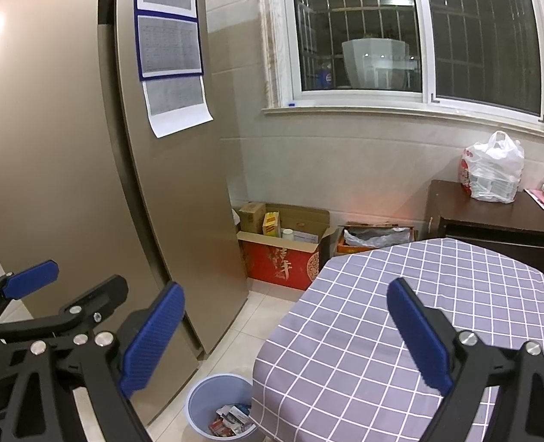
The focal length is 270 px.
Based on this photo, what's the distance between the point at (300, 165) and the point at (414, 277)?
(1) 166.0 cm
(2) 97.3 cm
2
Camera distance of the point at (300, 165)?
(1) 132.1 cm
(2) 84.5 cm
1
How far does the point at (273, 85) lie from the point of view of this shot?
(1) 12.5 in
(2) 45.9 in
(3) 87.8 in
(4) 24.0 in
2
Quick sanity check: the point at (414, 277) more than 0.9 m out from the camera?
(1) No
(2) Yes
1
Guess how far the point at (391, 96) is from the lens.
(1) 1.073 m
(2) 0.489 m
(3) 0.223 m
1
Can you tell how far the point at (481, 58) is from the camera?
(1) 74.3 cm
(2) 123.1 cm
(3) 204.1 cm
1
